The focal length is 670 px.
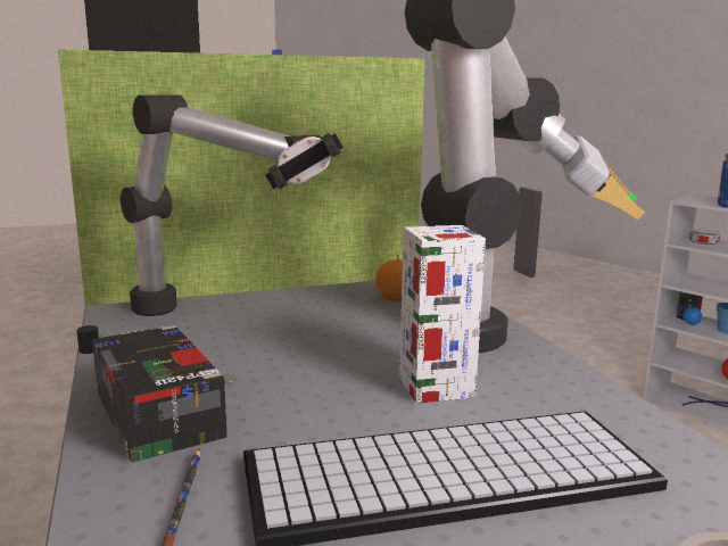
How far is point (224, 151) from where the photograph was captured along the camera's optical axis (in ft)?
3.943

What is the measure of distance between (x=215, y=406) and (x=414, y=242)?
10.47 inches

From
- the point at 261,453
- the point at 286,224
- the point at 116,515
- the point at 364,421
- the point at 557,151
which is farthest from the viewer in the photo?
the point at 286,224

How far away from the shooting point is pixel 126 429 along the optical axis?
625mm

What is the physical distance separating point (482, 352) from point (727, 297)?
146.1 centimetres

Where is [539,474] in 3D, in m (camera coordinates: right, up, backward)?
(0.153, -0.176, -0.587)

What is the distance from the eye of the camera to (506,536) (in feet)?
1.748

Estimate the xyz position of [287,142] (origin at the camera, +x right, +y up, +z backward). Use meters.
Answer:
(-0.108, 0.183, -0.947)

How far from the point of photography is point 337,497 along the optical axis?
55.1 centimetres

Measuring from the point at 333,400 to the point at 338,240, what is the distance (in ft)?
1.966

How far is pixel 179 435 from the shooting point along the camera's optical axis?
64.6 cm

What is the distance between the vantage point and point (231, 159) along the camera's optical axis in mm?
1209

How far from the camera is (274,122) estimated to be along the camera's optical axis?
1.217 meters

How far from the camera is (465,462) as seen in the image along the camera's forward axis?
604mm

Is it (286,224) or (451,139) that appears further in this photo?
(286,224)

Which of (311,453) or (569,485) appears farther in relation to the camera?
(311,453)

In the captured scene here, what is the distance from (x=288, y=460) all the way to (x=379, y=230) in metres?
0.783
